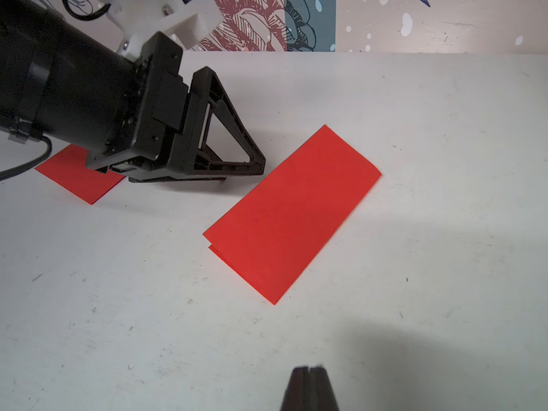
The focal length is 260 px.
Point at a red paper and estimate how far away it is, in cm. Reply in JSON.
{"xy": [276, 229], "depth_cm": 20.8}
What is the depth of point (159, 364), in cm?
16.6
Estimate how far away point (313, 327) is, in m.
0.171
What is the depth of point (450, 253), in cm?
19.4
